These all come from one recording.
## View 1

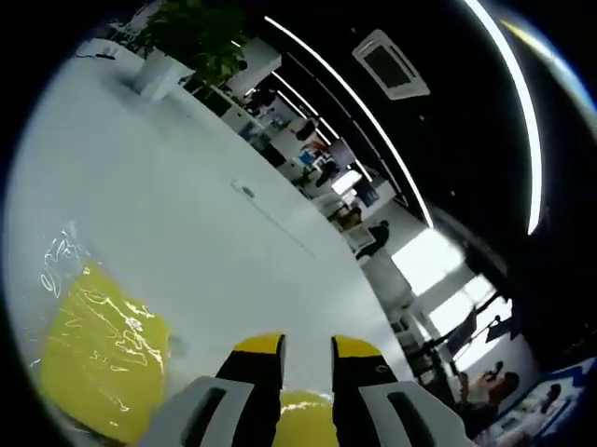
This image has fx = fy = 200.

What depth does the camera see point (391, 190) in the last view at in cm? 590 cm
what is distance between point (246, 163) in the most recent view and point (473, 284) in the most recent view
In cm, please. 499 cm
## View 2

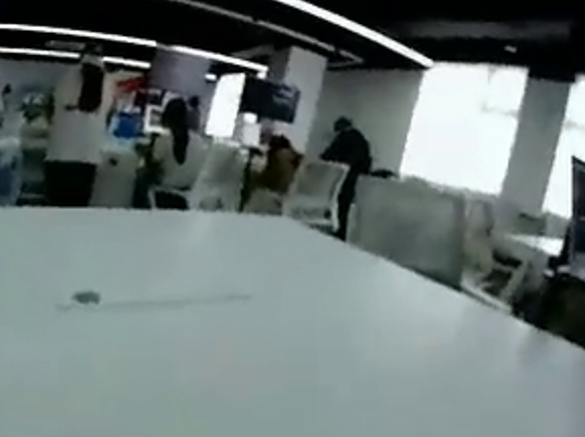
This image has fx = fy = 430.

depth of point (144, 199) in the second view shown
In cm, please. 292 cm
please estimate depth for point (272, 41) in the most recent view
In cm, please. 616 cm
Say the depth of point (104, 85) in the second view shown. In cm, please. 237 cm
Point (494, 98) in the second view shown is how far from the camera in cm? 467 cm
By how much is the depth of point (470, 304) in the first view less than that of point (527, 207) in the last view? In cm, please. 114 cm
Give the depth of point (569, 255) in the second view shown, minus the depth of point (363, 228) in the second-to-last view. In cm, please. -222 cm
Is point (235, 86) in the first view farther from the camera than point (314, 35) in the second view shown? No
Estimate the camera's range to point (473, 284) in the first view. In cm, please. 331 cm
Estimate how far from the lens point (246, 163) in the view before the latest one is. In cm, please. 59 cm
